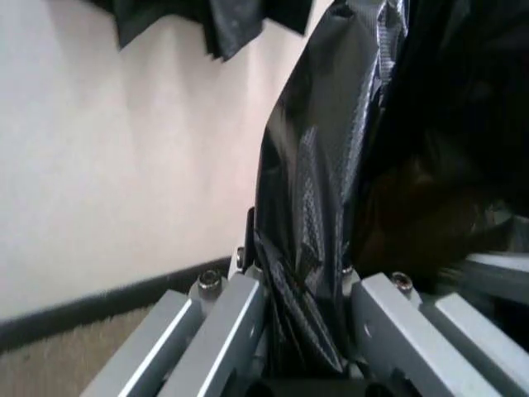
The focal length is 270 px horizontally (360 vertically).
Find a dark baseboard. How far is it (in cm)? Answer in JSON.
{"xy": [25, 330], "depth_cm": 41.4}
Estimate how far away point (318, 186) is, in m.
0.09
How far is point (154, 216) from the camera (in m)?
0.43
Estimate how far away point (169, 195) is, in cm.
42.5
